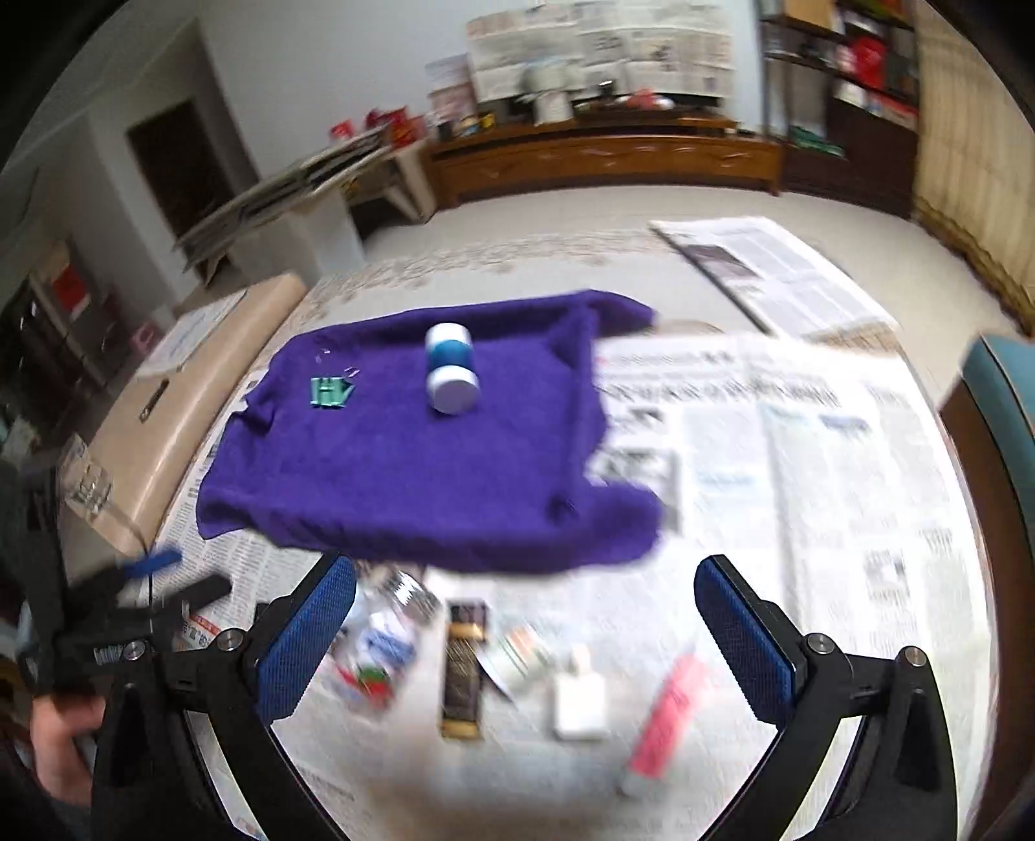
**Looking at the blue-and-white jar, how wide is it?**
Close to 1.3 inches.

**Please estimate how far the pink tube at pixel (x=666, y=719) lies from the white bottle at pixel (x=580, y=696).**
~1.8 inches

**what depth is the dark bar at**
7.2 inches or so.

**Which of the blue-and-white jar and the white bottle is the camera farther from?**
I think the blue-and-white jar.

